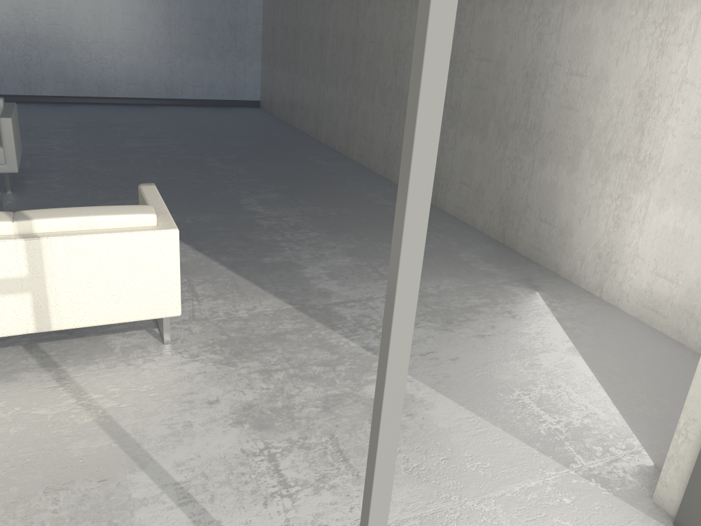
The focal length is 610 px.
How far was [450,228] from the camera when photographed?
16.3 ft

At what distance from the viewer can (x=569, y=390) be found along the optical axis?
2843mm

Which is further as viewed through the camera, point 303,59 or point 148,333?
point 303,59

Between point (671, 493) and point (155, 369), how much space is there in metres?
2.12

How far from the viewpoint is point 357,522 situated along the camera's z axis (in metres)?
2.00

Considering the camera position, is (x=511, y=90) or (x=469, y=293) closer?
(x=469, y=293)

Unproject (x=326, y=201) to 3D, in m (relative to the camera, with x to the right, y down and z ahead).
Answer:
(-0.22, -0.55, 5.42)

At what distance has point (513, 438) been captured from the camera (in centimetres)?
247

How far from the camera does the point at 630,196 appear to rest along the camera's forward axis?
3610 mm

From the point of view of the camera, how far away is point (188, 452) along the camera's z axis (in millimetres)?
2244

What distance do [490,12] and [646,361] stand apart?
2872 millimetres

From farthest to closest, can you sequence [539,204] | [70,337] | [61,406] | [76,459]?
[539,204] → [70,337] → [61,406] → [76,459]

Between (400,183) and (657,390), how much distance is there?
242 cm

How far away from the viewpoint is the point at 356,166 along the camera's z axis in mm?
6759

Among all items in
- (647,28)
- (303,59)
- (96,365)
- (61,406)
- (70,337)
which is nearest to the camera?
(61,406)

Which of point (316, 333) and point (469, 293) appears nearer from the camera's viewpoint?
point (316, 333)

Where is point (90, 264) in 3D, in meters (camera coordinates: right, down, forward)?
(-1.12, 0.00, 2.62)

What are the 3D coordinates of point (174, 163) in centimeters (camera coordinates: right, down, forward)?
(-181, -102, 624)

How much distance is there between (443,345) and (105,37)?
8.01m

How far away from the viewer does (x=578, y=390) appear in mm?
2854

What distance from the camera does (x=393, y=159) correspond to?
6197 millimetres

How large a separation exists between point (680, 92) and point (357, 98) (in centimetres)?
406

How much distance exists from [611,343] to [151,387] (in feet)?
7.85
